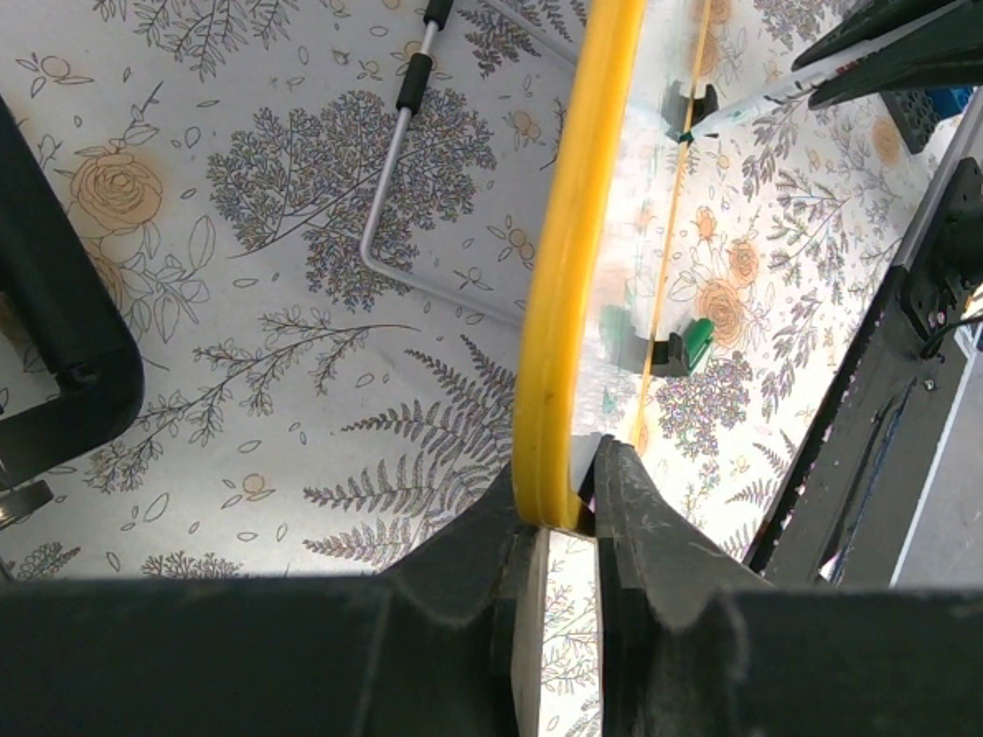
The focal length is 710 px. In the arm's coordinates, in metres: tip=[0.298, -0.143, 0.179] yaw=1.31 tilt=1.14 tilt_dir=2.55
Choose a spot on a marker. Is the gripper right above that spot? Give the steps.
Marker: pixel (797, 86)
Spot straight below the gripper: (336, 471)
Gap right in the image ~ 0.138 m
Gap up in the image ~ 0.156 m
Image right, in the arm's axes = (cos(yaw), sin(yaw)) = (cos(1.31), sin(1.31)) = (0.258, 0.966)
Image up, in the arm's axes = (-sin(yaw), cos(yaw)) = (-0.966, 0.258)
Move = gap right * image right + gap up * image up = 0.138 * (0.258, 0.966) + 0.156 * (-0.966, 0.258) = (-0.115, 0.174) m
Goal = tip + move = (0.298, -0.143) + (-0.115, 0.174) = (0.183, 0.031) m
Distance to move = sqrt((-0.115)**2 + 0.174**2) = 0.209 m
Lined up (within 0.02 m)? 0.209 >= 0.02, so no
